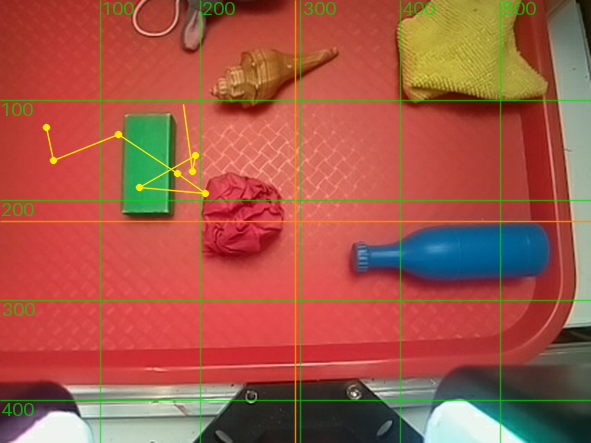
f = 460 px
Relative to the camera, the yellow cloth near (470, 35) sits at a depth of 27.4 centimetres.
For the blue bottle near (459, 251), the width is 3.3 centimetres.
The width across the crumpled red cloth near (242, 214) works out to 4.9 centimetres.
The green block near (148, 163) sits 28.4 centimetres from the camera.
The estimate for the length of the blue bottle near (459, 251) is 11.4 centimetres.
